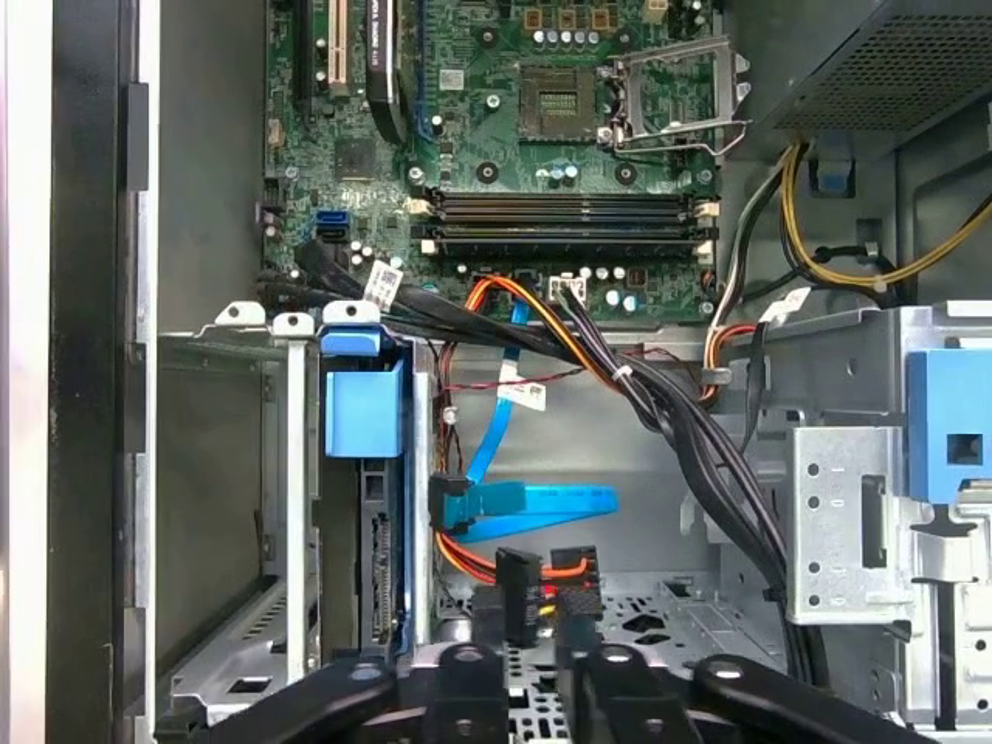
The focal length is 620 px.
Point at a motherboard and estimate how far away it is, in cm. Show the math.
Location: (456, 140)
Opposite edges: (267, 161), (716, 161)
Size in pixels = 716 − 267 = 449 px
True size ≈ 24.3 cm
Depth = focal length × true size ÷ size in pixels = 620 × 24.3 ÷ 449 = 33.6 cm
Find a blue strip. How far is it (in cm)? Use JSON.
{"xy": [501, 417], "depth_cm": 27.8}
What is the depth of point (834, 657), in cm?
21.6
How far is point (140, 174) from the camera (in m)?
0.18
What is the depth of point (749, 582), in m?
0.30
